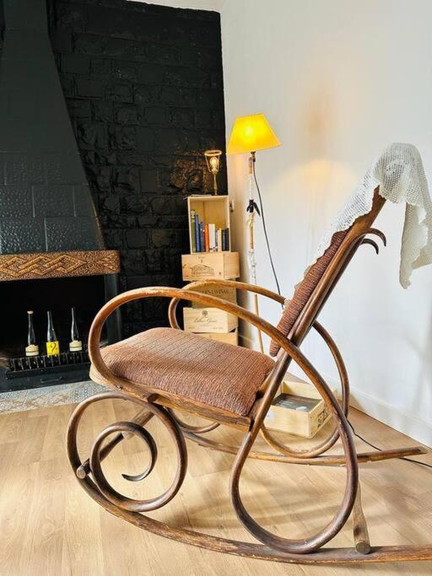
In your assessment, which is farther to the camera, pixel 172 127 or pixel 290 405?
pixel 172 127

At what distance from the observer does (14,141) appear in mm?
2615

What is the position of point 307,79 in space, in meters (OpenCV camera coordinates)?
(0.51, -1.15, 2.28)

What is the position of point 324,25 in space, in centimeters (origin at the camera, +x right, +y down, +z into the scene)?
(55, -133, 209)

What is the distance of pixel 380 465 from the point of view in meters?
1.53

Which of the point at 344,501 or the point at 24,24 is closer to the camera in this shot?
the point at 344,501

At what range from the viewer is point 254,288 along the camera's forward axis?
61.6 inches

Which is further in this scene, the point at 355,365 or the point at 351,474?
the point at 355,365

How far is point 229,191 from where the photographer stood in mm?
3414

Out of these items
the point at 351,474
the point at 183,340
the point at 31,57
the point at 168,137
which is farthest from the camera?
the point at 168,137

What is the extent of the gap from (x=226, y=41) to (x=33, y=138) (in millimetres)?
1723

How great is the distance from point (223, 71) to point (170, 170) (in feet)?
3.11

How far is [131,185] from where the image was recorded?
10.4 ft

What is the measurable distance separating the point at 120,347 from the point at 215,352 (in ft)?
1.00

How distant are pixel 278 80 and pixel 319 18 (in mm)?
477

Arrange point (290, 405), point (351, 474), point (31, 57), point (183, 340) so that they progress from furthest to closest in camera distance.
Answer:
point (31, 57) → point (290, 405) → point (183, 340) → point (351, 474)

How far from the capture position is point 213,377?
1.14 metres

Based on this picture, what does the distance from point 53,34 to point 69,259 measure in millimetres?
1671

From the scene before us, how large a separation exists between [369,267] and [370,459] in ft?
2.83

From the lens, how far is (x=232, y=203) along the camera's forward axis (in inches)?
133

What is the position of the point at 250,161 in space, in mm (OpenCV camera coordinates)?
(209, -775, 2523)

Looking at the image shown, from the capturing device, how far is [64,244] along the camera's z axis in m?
2.63

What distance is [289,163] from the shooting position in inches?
99.0
